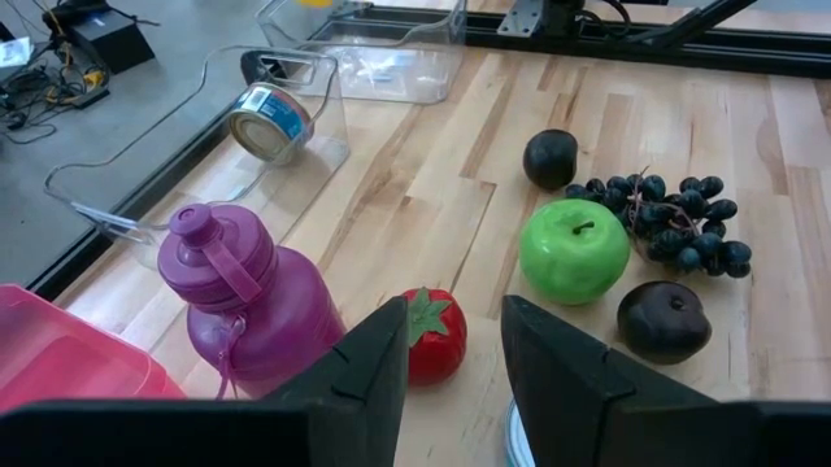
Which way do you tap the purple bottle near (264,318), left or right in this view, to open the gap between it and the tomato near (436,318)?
left
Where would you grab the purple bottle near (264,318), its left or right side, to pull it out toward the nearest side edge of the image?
left
